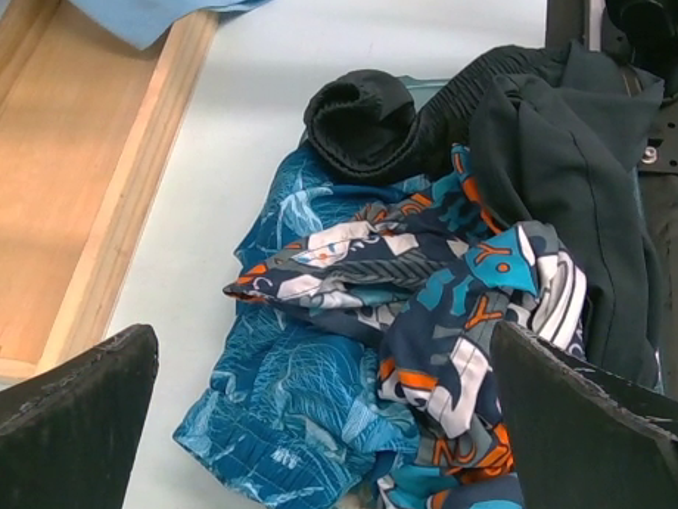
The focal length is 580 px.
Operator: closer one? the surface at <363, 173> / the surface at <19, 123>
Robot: the surface at <363, 173>
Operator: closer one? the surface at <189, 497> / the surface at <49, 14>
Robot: the surface at <189, 497>
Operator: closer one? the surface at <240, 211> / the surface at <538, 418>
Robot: the surface at <538, 418>
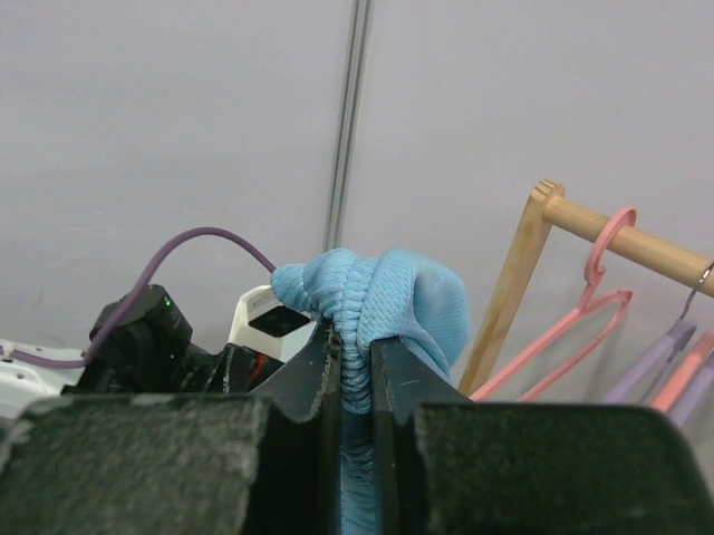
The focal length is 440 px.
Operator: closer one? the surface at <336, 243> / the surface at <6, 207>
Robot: the surface at <6, 207>
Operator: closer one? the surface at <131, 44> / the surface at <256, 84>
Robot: the surface at <131, 44>
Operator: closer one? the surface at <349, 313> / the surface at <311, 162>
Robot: the surface at <349, 313>
